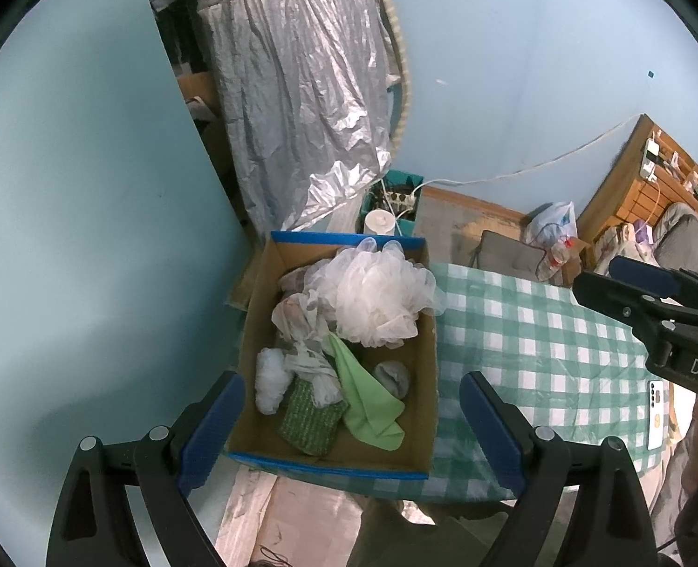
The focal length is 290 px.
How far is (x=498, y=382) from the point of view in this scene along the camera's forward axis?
0.38 meters

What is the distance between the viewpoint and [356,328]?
1.058 feet

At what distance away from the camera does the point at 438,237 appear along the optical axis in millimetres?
1380

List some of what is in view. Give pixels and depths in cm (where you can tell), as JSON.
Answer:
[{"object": "crumpled plastic bag", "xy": [301, 319], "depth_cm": 34.2}, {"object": "small white puff", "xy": [271, 385], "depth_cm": 33.3}, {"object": "phone", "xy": [656, 413]}, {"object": "light green cloth", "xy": [366, 399], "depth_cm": 35.3}, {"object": "blue-edged cardboard box", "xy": [427, 366], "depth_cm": 32.6}, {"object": "green-checked table", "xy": [539, 343], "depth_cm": 40.8}]

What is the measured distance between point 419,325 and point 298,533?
3.291ft

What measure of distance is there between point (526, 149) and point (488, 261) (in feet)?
2.00

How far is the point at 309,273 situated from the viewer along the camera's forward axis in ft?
1.19

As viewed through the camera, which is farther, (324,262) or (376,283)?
(324,262)

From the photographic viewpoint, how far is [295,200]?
49.4cm

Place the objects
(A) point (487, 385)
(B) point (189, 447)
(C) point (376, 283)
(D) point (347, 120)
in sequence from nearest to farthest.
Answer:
1. (B) point (189, 447)
2. (A) point (487, 385)
3. (C) point (376, 283)
4. (D) point (347, 120)

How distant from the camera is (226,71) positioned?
0.24 m

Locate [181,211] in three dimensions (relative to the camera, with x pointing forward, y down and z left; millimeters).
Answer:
(284, -85, 194)

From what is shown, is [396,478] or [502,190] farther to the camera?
[502,190]

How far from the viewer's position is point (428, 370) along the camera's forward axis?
0.32 m

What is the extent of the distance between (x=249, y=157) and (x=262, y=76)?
0.12 metres

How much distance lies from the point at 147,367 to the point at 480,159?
146.0cm

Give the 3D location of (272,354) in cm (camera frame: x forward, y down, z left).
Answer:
(34.3, 8.9, 9.6)

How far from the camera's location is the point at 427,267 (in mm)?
358
